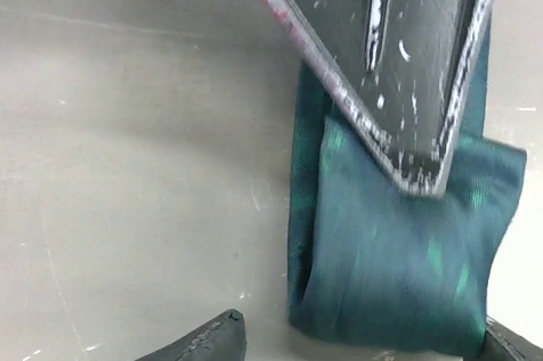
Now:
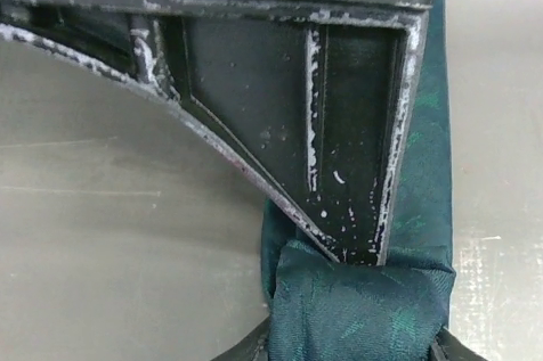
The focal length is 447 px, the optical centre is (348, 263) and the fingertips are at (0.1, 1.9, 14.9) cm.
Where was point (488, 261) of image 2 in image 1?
[520, 130]
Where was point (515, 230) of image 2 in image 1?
out of view
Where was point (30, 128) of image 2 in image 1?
out of view
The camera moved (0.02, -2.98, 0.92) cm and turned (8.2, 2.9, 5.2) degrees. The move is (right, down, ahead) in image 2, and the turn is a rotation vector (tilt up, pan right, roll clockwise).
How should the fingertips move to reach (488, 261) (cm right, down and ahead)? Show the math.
In image 1: (520, 130)
Lens distortion: small
Corrected for the turn = (520, 130) rotated by (-8.2, -2.9, -5.2) degrees = (480, 186)
Shift in y = 186 - 261 = -75 px
Pixels from centre = 186 - 263 = -77 px
Depth = (focal length · move down - pixels from centre · move ahead) / shift = (447 · (-2.98) - (-77) · 0.92) / (-75) = (-1332.06 - (-70.84)) / (-75) = -1261.22 / (-75) = 16.8 cm
Right of the camera = (x - centre x) · depth / focal length = (488 - 348) · 16.8 / 447 = 5.3 cm
Down from the camera = (y - centre y) · depth / focal length = (261 - 263) · 16.8 / 447 = -0.1 cm
From the fingertips = (right, down, depth) - fingertips = (5.3, -0.1, 16.8) - (0.1, 1.9, 14.9) = (5.2, -2.0, 1.9) cm
Between the fingers? no
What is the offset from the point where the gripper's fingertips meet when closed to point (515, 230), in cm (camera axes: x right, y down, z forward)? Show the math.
In image 1: out of view, so can't triangulate
Depth by eye ≈ 16.9 cm
Right of the camera = (x - centre x) · depth / focal length = (515 - 348) · 16.9 / 447 = 6.3 cm
Down from the camera = (y - centre y) · depth / focal length = (230 - 263) · 16.9 / 447 = -1.2 cm
From the fingertips = (right, down, depth) - fingertips = (6.3, -1.2, 16.9) - (0.1, 1.9, 14.9) = (6.2, -3.1, 2.0) cm
Between the fingers? no
